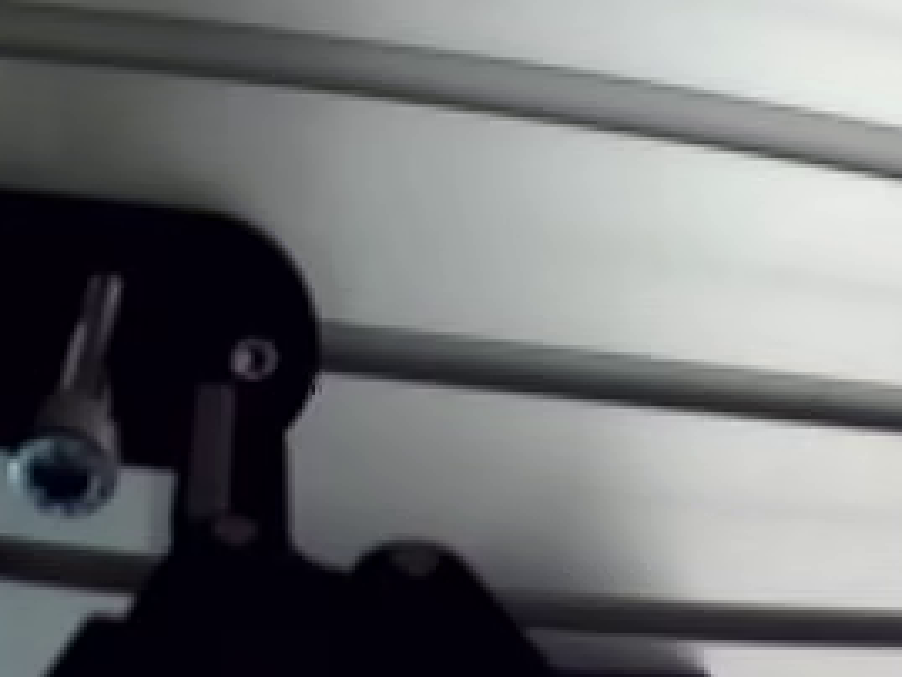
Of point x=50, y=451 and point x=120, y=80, point x=120, y=80 is lower.
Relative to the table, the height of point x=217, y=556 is 10.0 centimeters.
